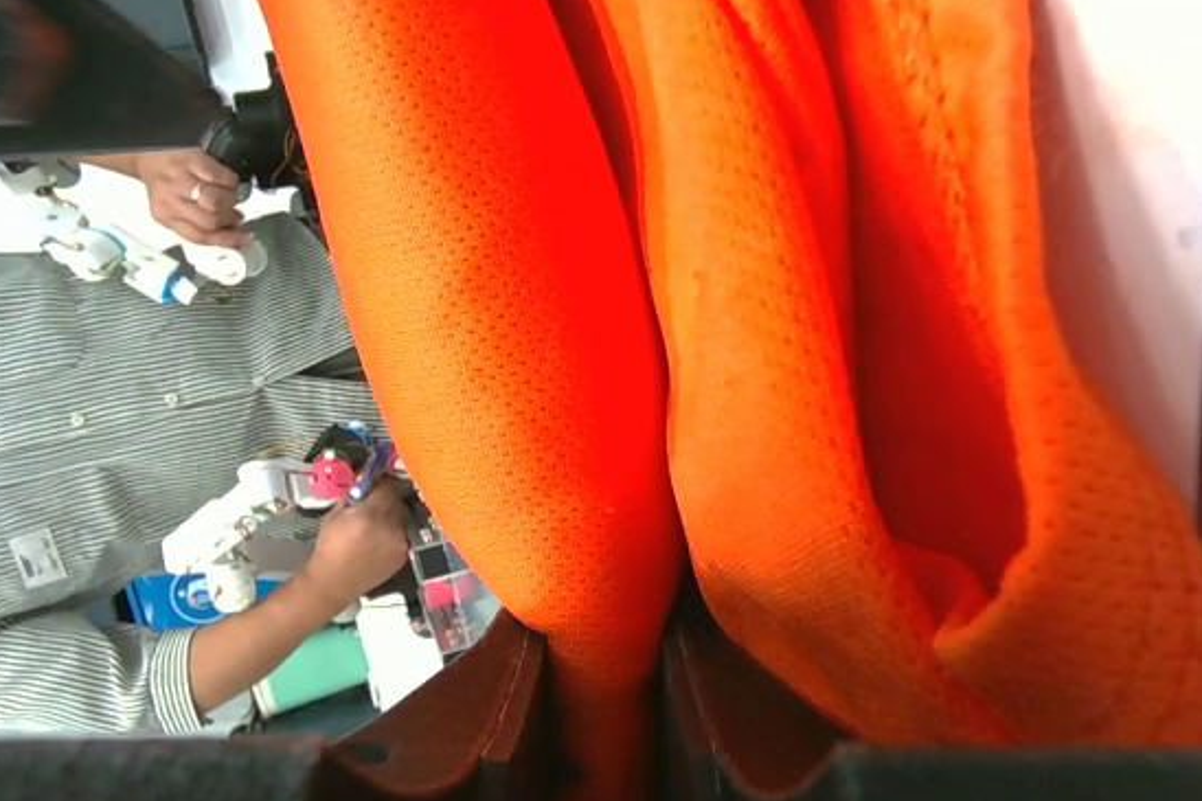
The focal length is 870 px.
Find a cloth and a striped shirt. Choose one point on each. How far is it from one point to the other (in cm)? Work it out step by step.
Cloth: pixel (742, 152), depth: about 9.3 cm
Striped shirt: pixel (88, 411), depth: about 90.5 cm
Gap across the image: about 57.7 cm
Depth gap = 90.5 - 9.3 = 81.2 cm
Distance = sqrt(gap across the image^2 + depth gap^2) = sqrt(57.7^2 + 81.2^2) = 99.6 cm
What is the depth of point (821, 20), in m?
0.099
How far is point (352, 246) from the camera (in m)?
0.107
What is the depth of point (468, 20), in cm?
9.9
